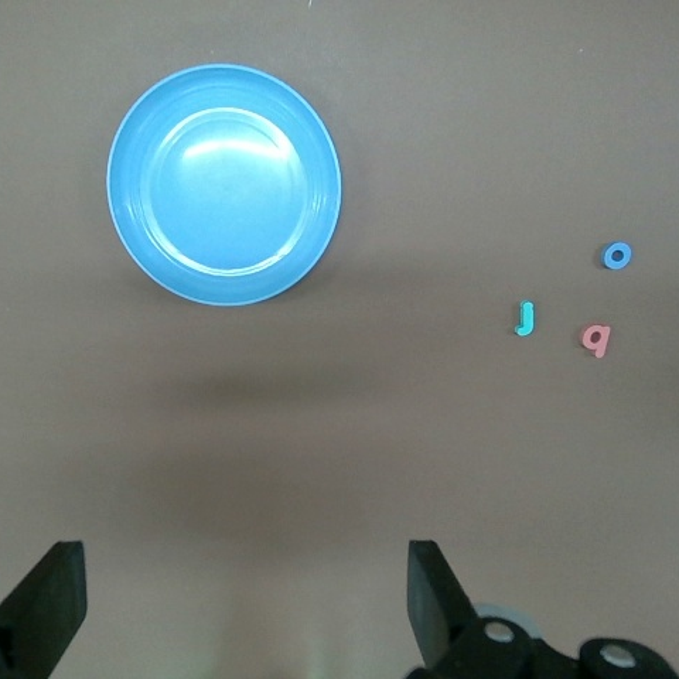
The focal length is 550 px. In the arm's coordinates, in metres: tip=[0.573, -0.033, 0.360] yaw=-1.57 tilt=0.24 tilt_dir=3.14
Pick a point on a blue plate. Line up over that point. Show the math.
Blue plate: pixel (224, 183)
Going straight down, the gripper lands at: (270, 289)
Gap right in the image ~ -0.039 m
Gap up in the image ~ 0.091 m
Image right, in the arm's axes = (cos(yaw), sin(yaw)) = (cos(-1.57), sin(-1.57)) = (0.001, -1.000)
Image up, in the arm's axes = (-sin(yaw), cos(yaw)) = (1.000, 0.001)
Move = gap right * image right + gap up * image up = -0.039 * (0.001, -1.000) + 0.091 * (1.000, 0.001) = (0.091, 0.039) m
New position = tip + move = (0.573, -0.033) + (0.091, 0.039) = (0.664, 0.006) m
Distance to move = sqrt(0.091**2 + 0.039**2) = 0.099 m
Lined up before the move (within 0.02 m)? 0.099 >= 0.02, so no
